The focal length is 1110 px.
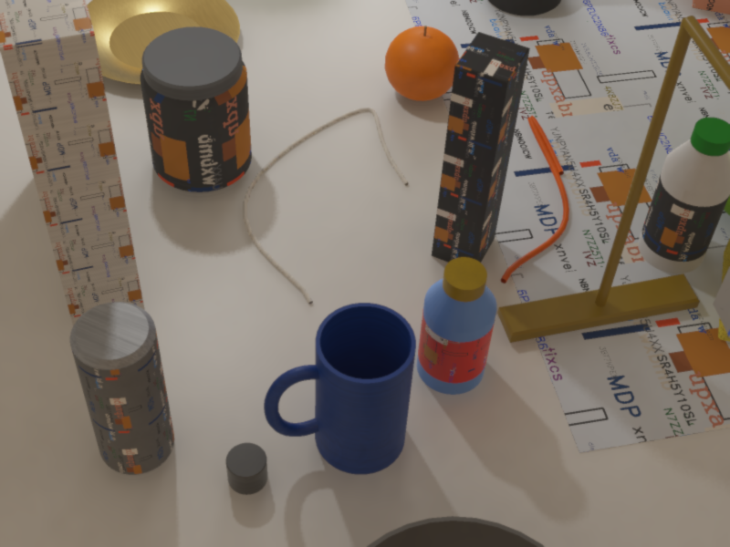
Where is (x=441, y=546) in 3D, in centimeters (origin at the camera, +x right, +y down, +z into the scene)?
(4.9, 17.5, 70.7)

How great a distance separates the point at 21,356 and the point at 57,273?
0.084m

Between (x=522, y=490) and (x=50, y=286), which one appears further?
(x=50, y=286)

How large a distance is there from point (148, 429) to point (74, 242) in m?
0.152

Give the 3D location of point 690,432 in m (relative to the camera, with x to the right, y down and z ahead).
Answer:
(0.240, 0.117, 0.815)

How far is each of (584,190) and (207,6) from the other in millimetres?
425

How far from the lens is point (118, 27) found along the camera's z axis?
109.7cm

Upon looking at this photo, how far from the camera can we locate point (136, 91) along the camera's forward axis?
1042mm

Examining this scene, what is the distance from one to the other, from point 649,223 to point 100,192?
43.8 cm

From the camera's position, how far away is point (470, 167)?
0.828 meters

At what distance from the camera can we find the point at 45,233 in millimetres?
920

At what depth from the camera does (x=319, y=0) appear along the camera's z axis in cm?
114.6

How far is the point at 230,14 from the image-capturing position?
1101 millimetres

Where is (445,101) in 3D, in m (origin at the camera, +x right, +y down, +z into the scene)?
(0.076, -0.163, 1.048)

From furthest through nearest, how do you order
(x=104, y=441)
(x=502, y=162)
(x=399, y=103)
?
1. (x=399, y=103)
2. (x=502, y=162)
3. (x=104, y=441)

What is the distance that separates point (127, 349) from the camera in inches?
26.79

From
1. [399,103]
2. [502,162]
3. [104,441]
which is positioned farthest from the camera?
[399,103]

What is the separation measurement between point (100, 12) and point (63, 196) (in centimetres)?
40.4

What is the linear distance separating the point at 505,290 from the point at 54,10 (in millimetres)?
414

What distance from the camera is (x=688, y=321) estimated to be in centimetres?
88.3

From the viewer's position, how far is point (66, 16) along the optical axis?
0.677 m

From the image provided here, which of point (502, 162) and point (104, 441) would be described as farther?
point (502, 162)

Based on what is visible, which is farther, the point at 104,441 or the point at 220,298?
the point at 220,298
